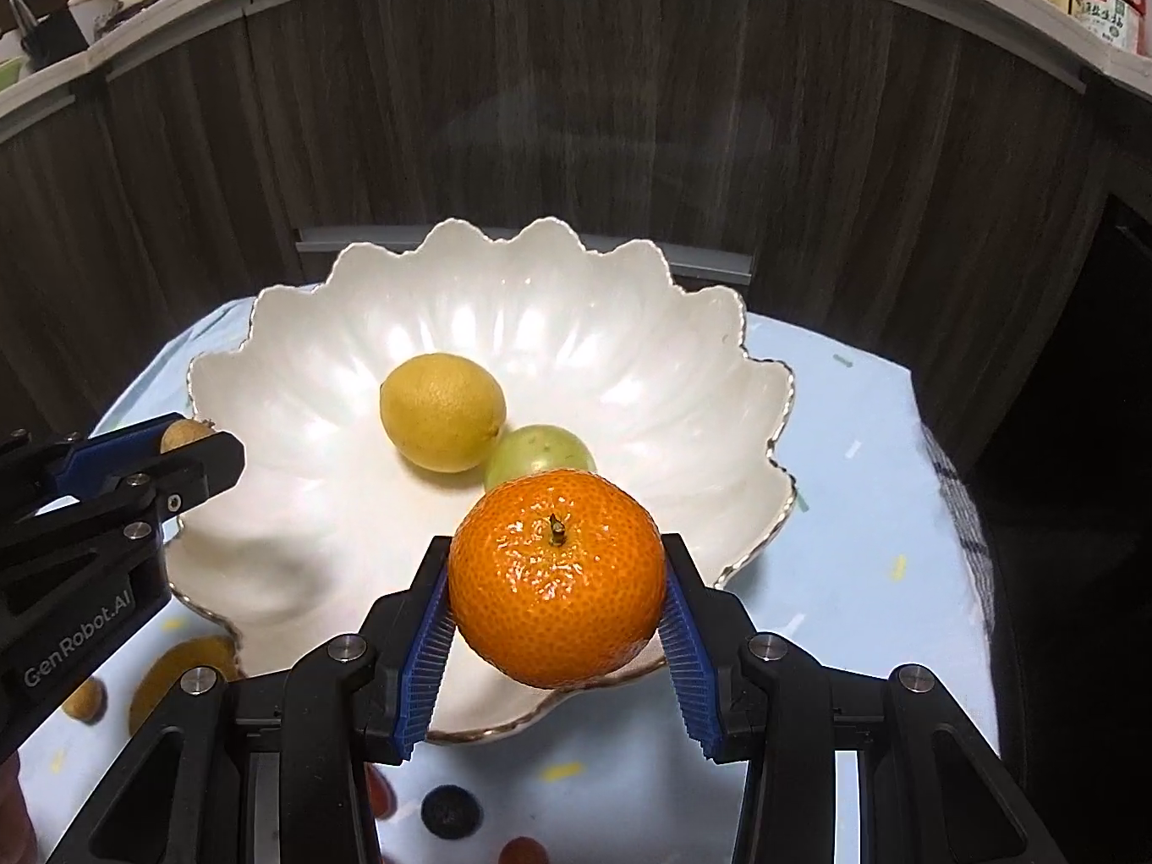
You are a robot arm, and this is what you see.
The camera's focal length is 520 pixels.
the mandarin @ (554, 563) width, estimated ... 42 millimetres
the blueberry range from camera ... 140 millimetres
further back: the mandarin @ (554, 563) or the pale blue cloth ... the pale blue cloth
